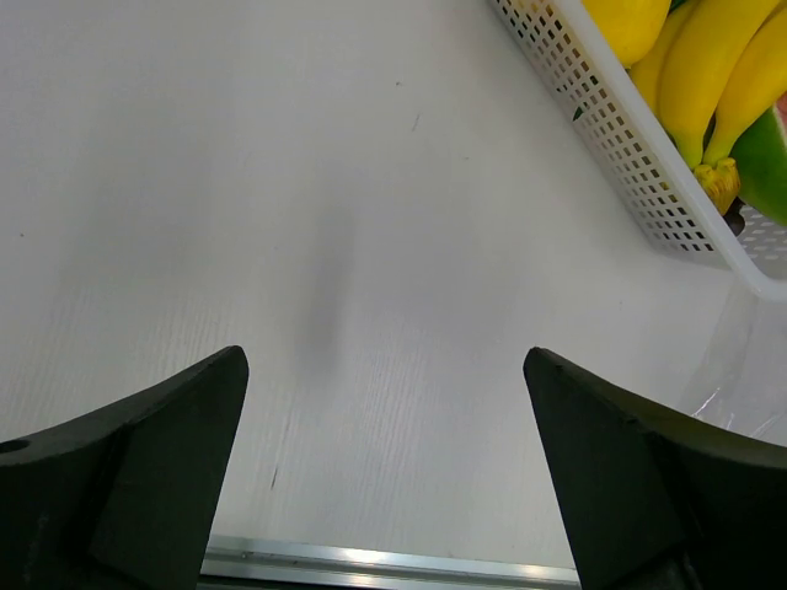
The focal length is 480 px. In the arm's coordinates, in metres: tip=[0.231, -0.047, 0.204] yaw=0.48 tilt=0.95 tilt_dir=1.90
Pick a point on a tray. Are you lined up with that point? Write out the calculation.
Tray: pixel (614, 124)
Going straight down, the gripper lands at: (334, 345)
Error right in the image ≈ 0.179 m
Error up in the image ≈ 0.150 m
Image right, in the arm's axes = (cos(yaw), sin(yaw)) = (cos(0.48), sin(0.48)) = (0.887, 0.462)
Image up, in the arm's axes = (-sin(yaw), cos(yaw)) = (-0.462, 0.887)
Move = error right · image right + error up · image up = 0.179 · (0.887, 0.462) + 0.150 · (-0.462, 0.887) = (0.089, 0.216) m
Goal = tip + move = (0.231, -0.047) + (0.089, 0.216) = (0.320, 0.169) m
Length of the move = √(0.089² + 0.216²) = 0.234 m
Lined up (within 0.02 m)? 0.234 ≥ 0.02, so no
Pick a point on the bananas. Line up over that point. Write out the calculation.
Bananas: pixel (713, 74)
Going straight down, the gripper lands at: (334, 345)
Error right in the image ≈ 0.216 m
Error up in the image ≈ 0.167 m
Image right, in the arm's axes = (cos(yaw), sin(yaw)) = (cos(0.48), sin(0.48)) = (0.887, 0.462)
Image up, in the arm's axes = (-sin(yaw), cos(yaw)) = (-0.462, 0.887)
Move = error right · image right + error up · image up = 0.216 · (0.887, 0.462) + 0.167 · (-0.462, 0.887) = (0.114, 0.248) m
Goal = tip + move = (0.231, -0.047) + (0.114, 0.248) = (0.345, 0.201) m
Length of the move = √(0.114² + 0.248²) = 0.273 m
Lined up already (within 0.02 m)? 0.273 ≥ 0.02, so no
